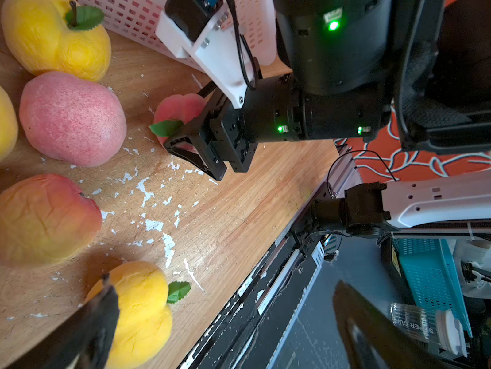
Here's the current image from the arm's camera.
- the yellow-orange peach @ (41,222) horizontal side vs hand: left
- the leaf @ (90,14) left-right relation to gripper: left
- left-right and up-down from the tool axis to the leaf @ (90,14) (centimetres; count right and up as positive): [-11.0, 12.5]
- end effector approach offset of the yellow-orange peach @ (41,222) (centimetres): 5.4
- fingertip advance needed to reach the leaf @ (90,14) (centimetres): 15.2
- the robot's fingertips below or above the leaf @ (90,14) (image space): below
